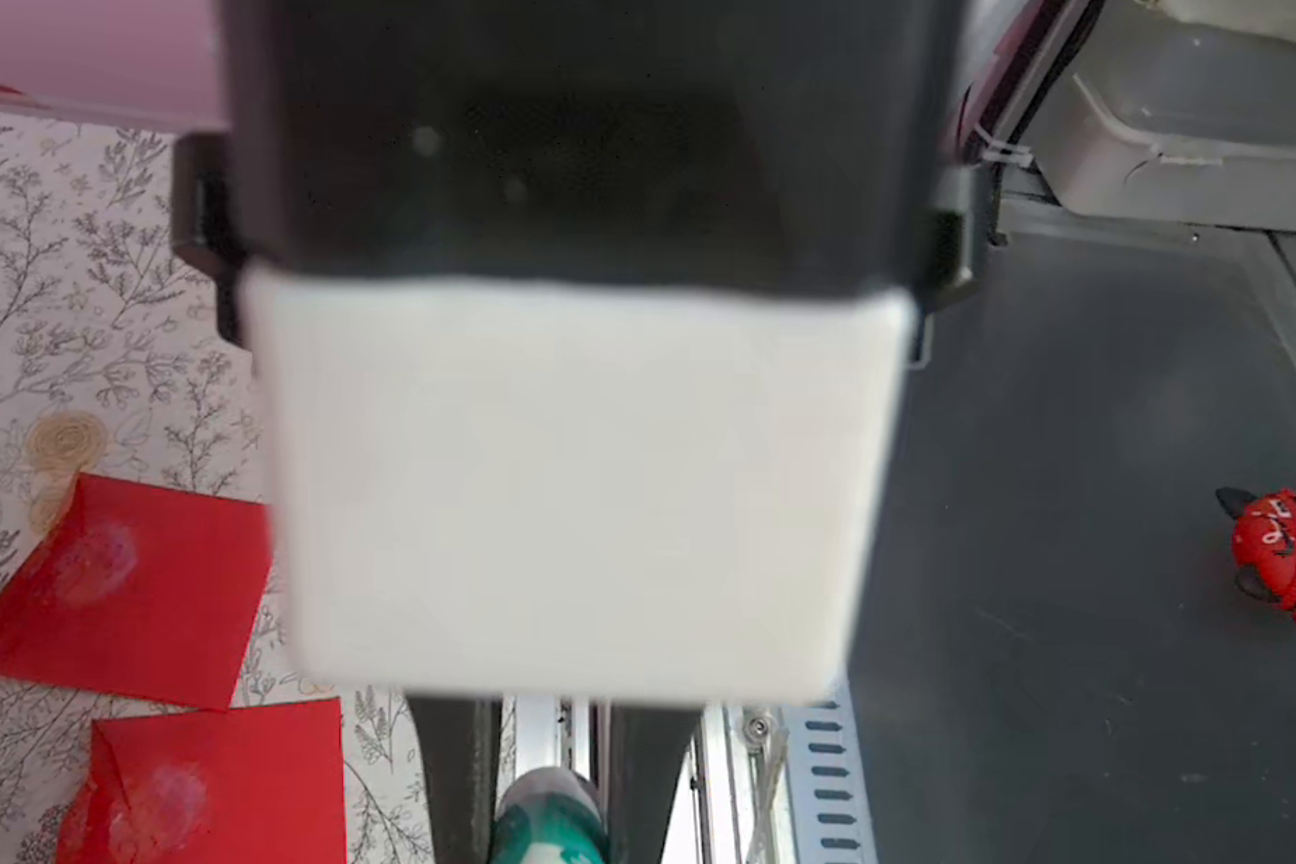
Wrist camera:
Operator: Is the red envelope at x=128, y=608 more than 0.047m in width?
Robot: yes
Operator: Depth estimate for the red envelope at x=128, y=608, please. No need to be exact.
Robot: ~43cm
